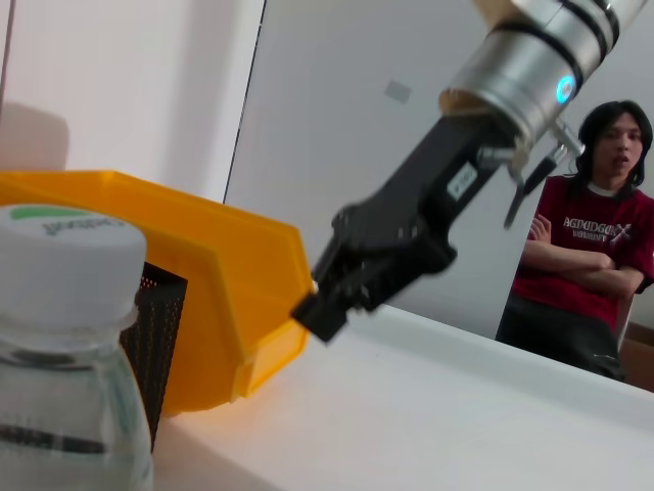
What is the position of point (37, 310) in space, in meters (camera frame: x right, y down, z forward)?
(-0.057, 0.012, 0.126)

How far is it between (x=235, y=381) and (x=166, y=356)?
5.8cm

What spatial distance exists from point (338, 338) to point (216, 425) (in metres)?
0.233

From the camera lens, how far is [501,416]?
1.765 feet

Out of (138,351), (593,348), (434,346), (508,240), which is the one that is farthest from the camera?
(593,348)

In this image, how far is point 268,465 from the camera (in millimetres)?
382

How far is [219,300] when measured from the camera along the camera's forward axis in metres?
0.375

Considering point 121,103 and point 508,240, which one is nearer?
point 121,103

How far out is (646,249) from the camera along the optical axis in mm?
1851

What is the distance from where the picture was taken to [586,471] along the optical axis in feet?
1.573

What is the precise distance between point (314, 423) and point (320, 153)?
0.443 m

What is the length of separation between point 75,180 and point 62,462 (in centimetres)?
39.0

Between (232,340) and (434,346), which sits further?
(434,346)

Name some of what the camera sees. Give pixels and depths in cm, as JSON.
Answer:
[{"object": "red shirt", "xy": [578, 287], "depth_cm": 191.5}]

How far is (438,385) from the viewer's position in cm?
57.4

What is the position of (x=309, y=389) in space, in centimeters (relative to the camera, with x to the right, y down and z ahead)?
(-0.9, 11.3, 49.9)

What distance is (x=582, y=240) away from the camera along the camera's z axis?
6.162ft

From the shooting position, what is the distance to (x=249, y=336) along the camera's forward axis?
469 mm
